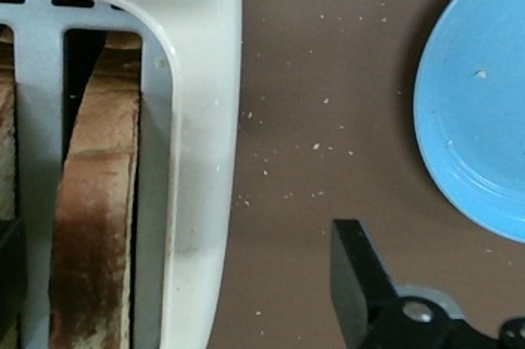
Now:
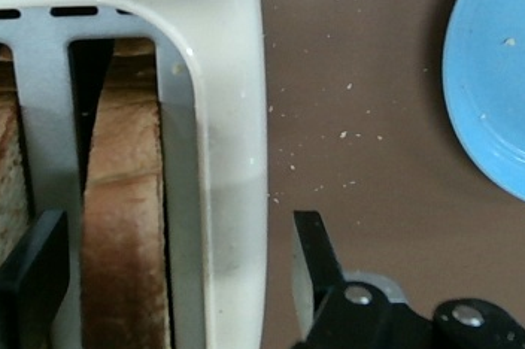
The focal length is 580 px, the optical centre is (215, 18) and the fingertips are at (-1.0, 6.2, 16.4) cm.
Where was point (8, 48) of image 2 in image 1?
[10, 30]
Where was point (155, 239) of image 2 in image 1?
[122, 208]
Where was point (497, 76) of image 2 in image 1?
[466, 106]
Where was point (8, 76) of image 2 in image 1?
[8, 55]
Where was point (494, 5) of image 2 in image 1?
[469, 37]
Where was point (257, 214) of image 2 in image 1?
[220, 205]
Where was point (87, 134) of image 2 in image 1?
[72, 114]
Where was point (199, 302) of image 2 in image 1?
[159, 278]
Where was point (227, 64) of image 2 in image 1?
[205, 64]
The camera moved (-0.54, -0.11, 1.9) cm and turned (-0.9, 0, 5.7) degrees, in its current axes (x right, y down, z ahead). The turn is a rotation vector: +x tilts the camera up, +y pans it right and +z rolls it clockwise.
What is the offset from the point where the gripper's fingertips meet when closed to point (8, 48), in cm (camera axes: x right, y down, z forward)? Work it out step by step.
Match in image 1: (10, 30)
Lens distortion: small
Corrected for the turn = (10, 30) rotated by (0.9, 0, -5.7) degrees = (12, 41)
Disparity in y = 41 − 48 = -7 px, too small to triangulate
Depth ≈ 18.3 cm
Right of the camera = (x − centre x) × depth ÷ focal length = (8 − 215) × 18.3 ÷ 580 = -6.5 cm
Down from the camera = (y − centre y) × depth ÷ focal length = (48 − 18) × 18.3 ÷ 580 = 0.9 cm
Offset = (right, down, depth) − fingertips = (-6.5, 0.9, 18.3) − (-1.0, 6.2, 16.4) = (-5.5, -5.3, 1.9) cm
Is that point where the fingertips would close? no
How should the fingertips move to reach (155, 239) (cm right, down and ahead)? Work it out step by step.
Match in image 1: (122, 208)
Lens distortion: small
Corrected for the turn = (122, 208) rotated by (0.9, 0, -5.7) degrees = (141, 206)
Disparity in y = 206 − 239 = -33 px
Pixels from centre = 206 − 18 = 188 px
Depth = (focal length × move down − pixels from centre × move ahead) ÷ disparity = (580 × (-0.11) − 188 × 1.9) ÷ (-33) = (-63.8 − 357.2) ÷ (-33) = -421 ÷ (-33) = 12.8 cm
Right of the camera = (x − centre x) × depth ÷ focal length = (155 − 215) × 12.8 ÷ 580 = -1.3 cm
Down from the camera = (y − centre y) × depth ÷ focal length = (239 − 18) × 12.8 ÷ 580 = 4.9 cm
Offset = (right, down, depth) − fingertips = (-1.3, 4.9, 12.8) − (-1.0, 6.2, 16.4) = (-0.3, -1.3, -3.6) cm
Is that point where the fingertips would close? maybe
